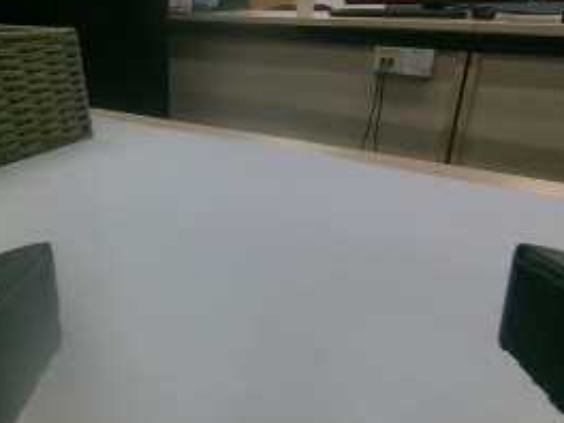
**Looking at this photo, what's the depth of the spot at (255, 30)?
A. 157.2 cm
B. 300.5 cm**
A

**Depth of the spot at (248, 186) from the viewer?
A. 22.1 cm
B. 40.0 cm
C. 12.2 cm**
B

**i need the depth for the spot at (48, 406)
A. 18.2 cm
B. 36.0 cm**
A

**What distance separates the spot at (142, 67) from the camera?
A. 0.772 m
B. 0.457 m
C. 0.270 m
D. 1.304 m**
D

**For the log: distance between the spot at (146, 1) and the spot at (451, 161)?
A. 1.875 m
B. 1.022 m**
B

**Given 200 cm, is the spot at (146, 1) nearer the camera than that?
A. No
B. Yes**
B

